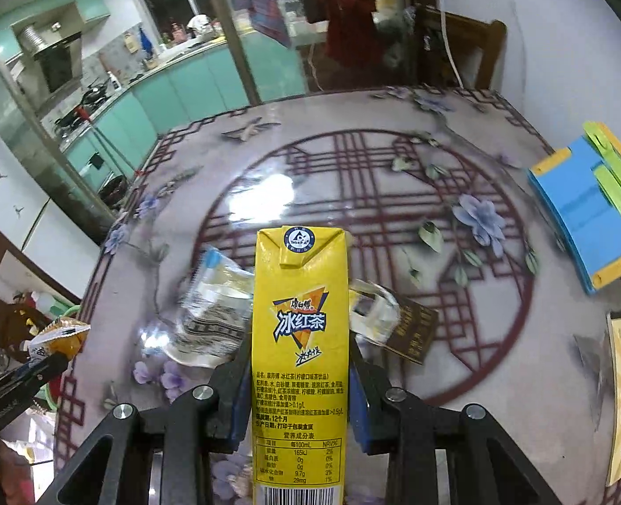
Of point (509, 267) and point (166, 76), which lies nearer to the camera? point (509, 267)
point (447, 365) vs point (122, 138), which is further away point (122, 138)
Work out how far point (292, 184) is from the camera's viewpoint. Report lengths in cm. 37.8
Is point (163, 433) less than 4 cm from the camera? nope
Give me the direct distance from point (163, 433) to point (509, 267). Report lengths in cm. 32.9
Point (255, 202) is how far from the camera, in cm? 37.1
